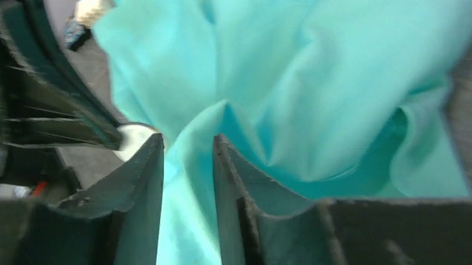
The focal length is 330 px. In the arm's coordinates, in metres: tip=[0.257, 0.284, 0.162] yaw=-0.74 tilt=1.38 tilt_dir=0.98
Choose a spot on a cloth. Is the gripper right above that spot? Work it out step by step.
Cloth: pixel (294, 89)
Going straight down, the gripper lands at: (280, 177)
Offset right in the picture ≈ 0.015 m
Offset up in the picture ≈ 0.067 m
Picture right, in the arm's axes = (cos(yaw), sin(yaw)) = (cos(-0.74), sin(-0.74)) = (0.738, -0.674)
Picture up, in the arm's axes = (-sin(yaw), cos(yaw)) = (0.674, 0.738)
Move = offset right * picture right + offset up * picture up = 0.015 * (0.738, -0.674) + 0.067 * (0.674, 0.738) = (0.056, 0.039) m
New position = tip + move = (0.257, 0.284) + (0.056, 0.039) = (0.313, 0.323) m
Length of the move = sqrt(0.056^2 + 0.039^2) = 0.068 m
Lined up (within 0.02 m)? 0.068 >= 0.02, so no
